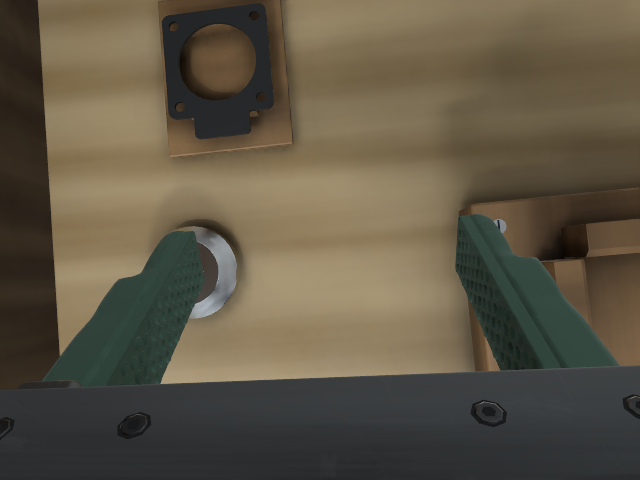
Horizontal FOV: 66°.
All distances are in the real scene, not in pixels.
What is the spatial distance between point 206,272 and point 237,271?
17 millimetres

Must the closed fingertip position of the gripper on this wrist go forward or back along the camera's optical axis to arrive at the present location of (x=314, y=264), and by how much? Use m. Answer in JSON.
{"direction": "forward", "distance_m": 0.104}

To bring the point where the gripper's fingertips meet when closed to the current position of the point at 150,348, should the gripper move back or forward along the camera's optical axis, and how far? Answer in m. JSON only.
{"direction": "back", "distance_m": 0.044}

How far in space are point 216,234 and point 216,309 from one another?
40 mm

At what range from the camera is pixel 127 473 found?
0.208 ft

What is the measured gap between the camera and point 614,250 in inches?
7.99

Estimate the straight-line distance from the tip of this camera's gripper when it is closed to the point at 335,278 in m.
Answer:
0.104

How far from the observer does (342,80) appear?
27.1cm

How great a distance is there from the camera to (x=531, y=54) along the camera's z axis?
26.3 centimetres

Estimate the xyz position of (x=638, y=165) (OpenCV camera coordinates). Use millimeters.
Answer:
(167, -39, 256)

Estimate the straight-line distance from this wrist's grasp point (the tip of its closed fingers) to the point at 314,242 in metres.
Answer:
0.105

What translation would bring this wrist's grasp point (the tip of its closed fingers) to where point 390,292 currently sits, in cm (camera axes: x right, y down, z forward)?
(3.6, 2.5, 10.0)

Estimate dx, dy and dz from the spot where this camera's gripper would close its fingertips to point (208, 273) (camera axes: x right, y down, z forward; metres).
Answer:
(-0.061, 0.014, 0.092)

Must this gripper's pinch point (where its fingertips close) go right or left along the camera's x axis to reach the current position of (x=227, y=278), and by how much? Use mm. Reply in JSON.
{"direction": "left", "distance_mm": 51}

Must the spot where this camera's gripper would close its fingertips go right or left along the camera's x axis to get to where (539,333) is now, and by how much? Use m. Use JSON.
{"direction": "right", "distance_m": 0.044}

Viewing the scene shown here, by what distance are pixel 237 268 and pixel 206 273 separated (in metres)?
0.017

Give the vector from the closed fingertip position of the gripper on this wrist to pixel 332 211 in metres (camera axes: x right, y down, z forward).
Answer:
(0.005, -0.019, 0.104)

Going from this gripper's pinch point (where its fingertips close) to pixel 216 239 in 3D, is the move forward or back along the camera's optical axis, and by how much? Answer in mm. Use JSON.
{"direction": "forward", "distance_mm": 98}

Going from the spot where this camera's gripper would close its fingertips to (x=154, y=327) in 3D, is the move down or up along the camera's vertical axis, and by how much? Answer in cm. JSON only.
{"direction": "down", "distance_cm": 1.9}

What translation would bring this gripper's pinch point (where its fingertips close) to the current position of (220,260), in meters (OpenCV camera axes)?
(-0.055, 0.008, 0.094)
